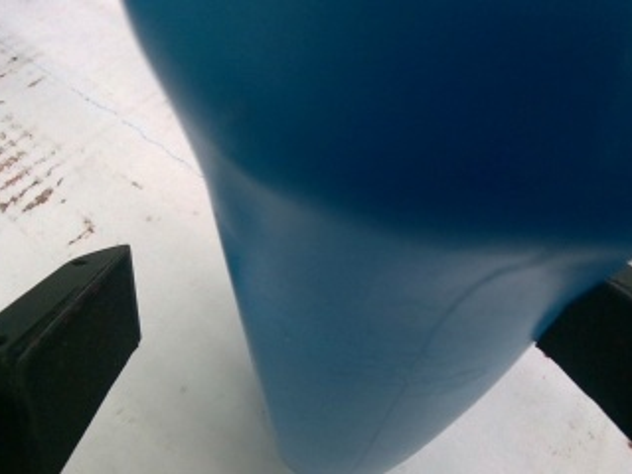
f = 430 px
**Question:** How long would a straight line from the spot at pixel (139, 263) to the spot at pixel (143, 188) be?
1. 0.02 m
2. 0.01 m
3. 0.04 m
**Answer:** 3

**Question:** Which sits in front relative to the camera, the spot at pixel (143, 188) or the spot at pixel (557, 388)?
1. the spot at pixel (557, 388)
2. the spot at pixel (143, 188)
**Answer:** 1

**Question:** Estimate the distance from the camera to the spot at pixel (239, 326).
1. 0.37 m
2. 0.18 m
**Answer:** 2

